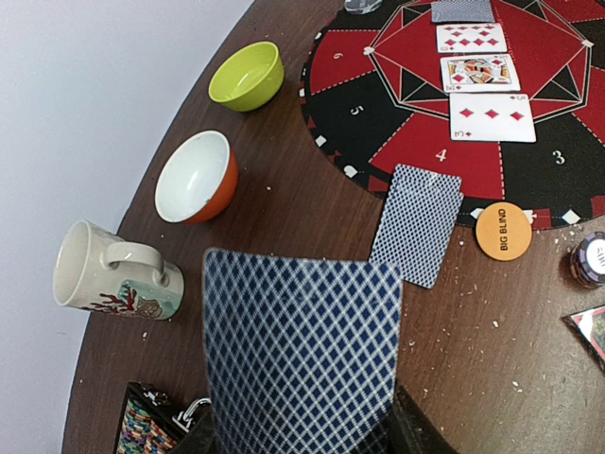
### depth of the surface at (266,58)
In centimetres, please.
about 40.7cm

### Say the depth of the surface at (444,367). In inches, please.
about 8.6in

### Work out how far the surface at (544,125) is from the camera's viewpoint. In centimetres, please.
about 23.6cm

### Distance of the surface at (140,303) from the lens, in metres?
about 0.302m

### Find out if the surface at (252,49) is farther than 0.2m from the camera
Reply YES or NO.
YES

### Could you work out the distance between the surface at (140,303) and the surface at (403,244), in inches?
about 10.7in

